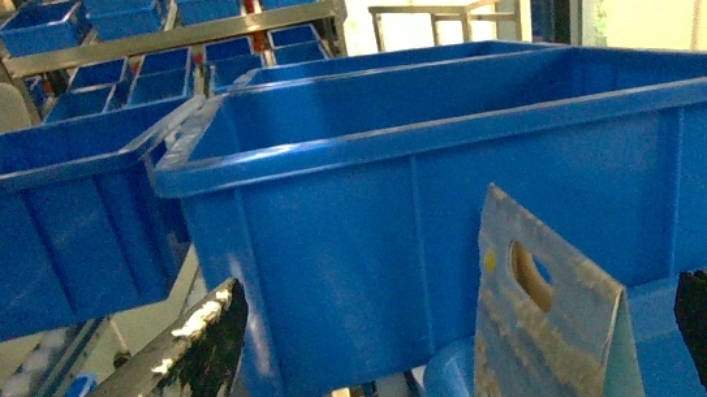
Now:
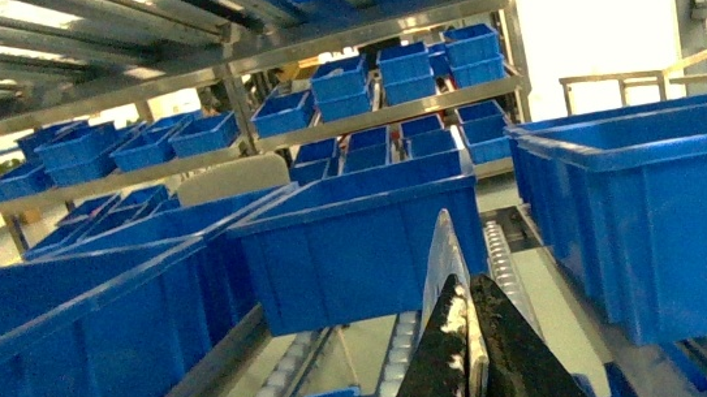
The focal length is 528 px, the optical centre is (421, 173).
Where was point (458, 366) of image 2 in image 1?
on the gripper
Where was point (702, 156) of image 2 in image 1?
[318, 172]
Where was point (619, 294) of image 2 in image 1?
hidden
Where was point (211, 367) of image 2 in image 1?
out of view
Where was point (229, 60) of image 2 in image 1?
out of view
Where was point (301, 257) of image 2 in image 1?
out of view
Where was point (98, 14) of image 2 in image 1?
out of view
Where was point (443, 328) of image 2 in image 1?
on the gripper
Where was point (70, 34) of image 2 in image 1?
out of view
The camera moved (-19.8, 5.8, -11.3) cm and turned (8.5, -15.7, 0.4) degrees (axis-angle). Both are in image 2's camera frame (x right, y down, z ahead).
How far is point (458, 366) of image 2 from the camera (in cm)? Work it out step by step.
In image 1: it moves with the camera, so can't triangulate
Depth by eye ≈ 7.2 cm
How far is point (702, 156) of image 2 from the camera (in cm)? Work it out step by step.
In image 1: (318, 172)
Lens distortion: small
With the camera's turn undone = (318, 172) rotated by (-8.5, 15.7, -0.4) degrees = (464, 251)
Disparity in x = 464 − 702 = -238 px
Pixels from centre = 464 − 421 = 43 px
Depth = (focal length × move right − pixels from centre × move ahead) ÷ disparity = (528 × (-19.8) − 43 × (-11.3)) ÷ (-238) = (-10454.4 − (-485.9)) ÷ (-238) = -9968.5 ÷ (-238) = 41.9 cm
